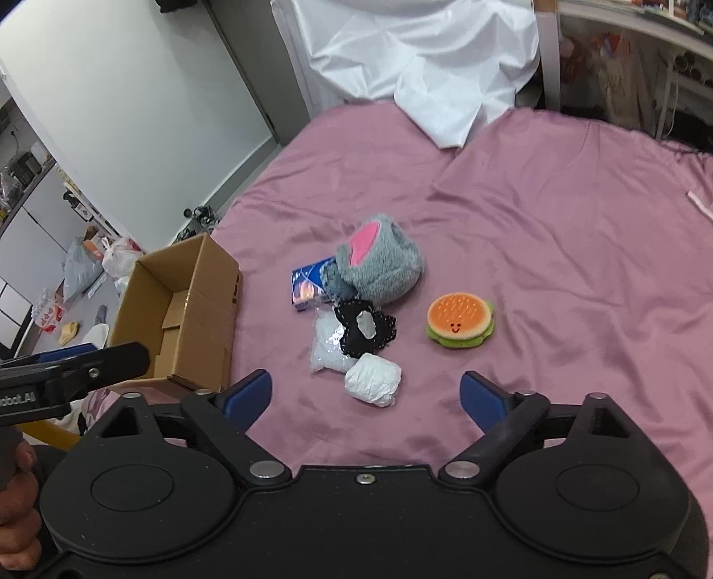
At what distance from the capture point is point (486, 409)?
0.11 meters

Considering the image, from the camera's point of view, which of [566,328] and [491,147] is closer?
[566,328]

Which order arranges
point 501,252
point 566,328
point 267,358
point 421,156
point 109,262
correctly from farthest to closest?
point 109,262 > point 421,156 > point 267,358 > point 501,252 > point 566,328

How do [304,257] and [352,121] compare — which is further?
[352,121]

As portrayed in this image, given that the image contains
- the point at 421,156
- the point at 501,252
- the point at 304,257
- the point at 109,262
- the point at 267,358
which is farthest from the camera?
the point at 109,262

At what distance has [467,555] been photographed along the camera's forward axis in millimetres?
36

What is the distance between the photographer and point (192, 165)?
1.29 metres

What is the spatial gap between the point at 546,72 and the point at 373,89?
37.6 centimetres

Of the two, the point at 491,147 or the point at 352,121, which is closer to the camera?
the point at 491,147

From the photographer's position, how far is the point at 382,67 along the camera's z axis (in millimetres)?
623

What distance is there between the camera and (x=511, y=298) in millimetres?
281

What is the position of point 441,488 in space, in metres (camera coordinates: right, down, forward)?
(0.014, 0.036, 0.052)

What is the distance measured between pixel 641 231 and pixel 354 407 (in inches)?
15.24

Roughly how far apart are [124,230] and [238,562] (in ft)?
5.01

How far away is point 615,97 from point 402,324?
0.81m

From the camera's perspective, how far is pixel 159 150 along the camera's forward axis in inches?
44.31

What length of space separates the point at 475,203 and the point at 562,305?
175 millimetres

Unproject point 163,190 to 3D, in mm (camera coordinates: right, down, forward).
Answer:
(-875, -450, 1211)

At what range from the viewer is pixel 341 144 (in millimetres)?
564

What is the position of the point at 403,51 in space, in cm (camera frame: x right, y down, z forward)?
(9.0, -55.8, 61.9)

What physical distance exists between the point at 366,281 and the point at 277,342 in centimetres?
14.0

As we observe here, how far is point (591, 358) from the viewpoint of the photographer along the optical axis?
23.8 cm

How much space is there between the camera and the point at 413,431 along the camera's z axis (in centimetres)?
25.8
